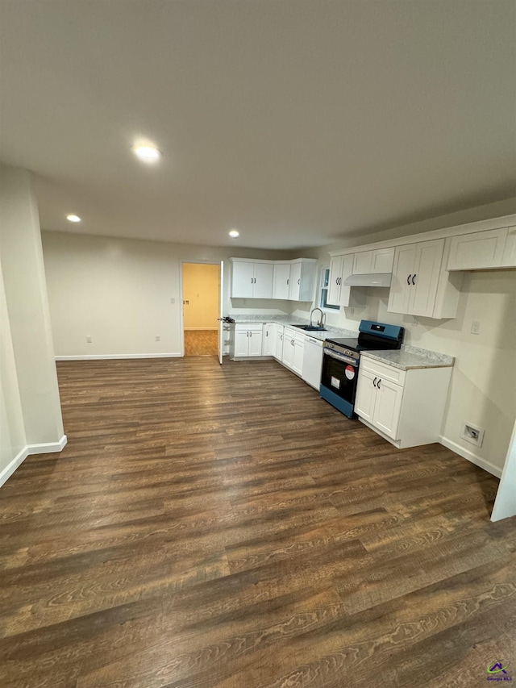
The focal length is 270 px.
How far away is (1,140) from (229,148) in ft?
4.85

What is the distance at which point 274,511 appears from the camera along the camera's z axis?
1.98m

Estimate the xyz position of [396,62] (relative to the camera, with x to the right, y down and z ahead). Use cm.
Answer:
(53, -108, 102)

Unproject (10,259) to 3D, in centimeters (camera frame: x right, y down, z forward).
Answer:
(-201, -69, 216)

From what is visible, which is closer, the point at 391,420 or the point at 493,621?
the point at 493,621

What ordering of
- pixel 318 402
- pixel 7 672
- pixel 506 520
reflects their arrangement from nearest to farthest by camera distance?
1. pixel 7 672
2. pixel 506 520
3. pixel 318 402

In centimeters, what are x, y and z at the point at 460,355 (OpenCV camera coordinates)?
(210, 12, 276)

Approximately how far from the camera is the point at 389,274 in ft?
10.7

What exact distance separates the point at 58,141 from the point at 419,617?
11.3ft

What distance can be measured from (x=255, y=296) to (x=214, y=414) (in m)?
3.30

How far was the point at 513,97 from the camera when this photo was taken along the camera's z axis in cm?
116

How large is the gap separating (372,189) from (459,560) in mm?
2782

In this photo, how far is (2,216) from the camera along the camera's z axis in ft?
6.89

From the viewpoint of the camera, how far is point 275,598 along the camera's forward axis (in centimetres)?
142

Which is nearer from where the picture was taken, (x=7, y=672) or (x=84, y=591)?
(x=7, y=672)

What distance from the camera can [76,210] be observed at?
3348 mm

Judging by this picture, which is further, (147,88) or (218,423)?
(218,423)

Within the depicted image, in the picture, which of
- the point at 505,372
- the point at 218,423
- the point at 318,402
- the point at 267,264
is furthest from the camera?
the point at 267,264

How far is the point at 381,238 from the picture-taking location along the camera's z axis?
3.82 metres

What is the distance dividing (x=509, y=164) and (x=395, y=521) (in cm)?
257

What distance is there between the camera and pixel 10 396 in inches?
90.0

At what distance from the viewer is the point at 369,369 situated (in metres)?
3.16

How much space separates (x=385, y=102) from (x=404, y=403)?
249 cm
